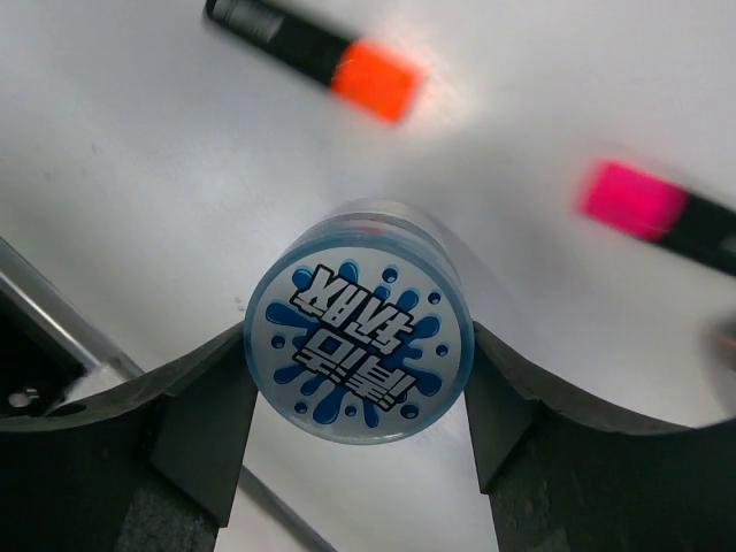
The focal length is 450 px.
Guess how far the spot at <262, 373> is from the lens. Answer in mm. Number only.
122
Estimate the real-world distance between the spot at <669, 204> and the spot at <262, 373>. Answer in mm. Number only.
186
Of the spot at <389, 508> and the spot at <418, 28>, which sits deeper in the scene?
spot at <389, 508>
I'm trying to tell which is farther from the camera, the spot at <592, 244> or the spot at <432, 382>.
spot at <592, 244>
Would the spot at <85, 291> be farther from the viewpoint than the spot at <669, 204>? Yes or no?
yes
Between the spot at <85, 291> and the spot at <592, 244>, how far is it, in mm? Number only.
294
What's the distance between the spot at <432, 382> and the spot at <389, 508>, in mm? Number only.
203
